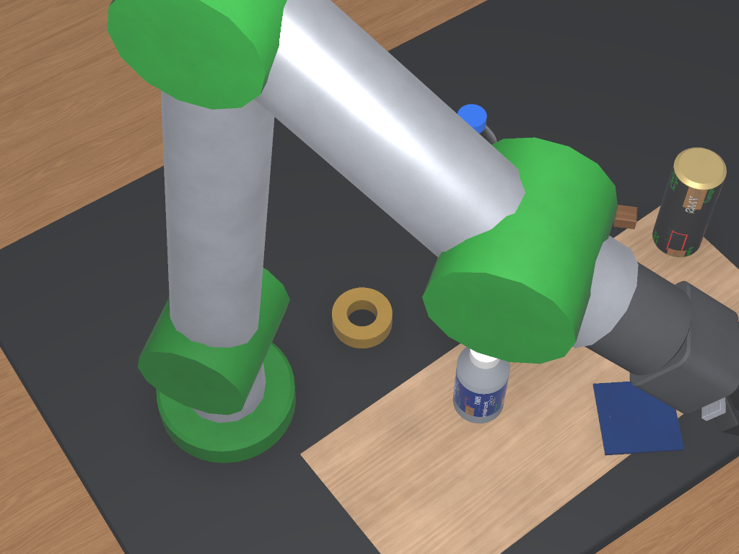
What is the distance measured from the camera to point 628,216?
150.5 cm

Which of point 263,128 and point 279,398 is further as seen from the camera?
point 279,398

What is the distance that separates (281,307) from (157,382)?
133 millimetres

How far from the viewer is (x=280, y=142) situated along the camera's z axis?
1.581 meters

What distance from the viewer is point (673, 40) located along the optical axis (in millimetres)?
1663

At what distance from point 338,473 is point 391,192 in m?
0.536

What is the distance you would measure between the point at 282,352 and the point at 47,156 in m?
1.407

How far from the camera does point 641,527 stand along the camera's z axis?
7.508 ft

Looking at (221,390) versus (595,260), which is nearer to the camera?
(595,260)

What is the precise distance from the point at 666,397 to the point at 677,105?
2.272ft

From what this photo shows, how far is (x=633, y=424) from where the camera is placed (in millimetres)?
1387

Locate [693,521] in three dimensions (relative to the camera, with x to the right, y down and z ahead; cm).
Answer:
(53.9, 40.6, 229.5)

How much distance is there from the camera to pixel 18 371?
56.07 inches

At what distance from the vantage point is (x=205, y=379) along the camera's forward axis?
4.053 ft

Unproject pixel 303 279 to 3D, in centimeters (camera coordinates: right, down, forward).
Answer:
(-7.1, 0.3, 148.3)

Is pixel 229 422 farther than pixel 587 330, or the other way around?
pixel 229 422

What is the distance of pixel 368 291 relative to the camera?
1453 mm
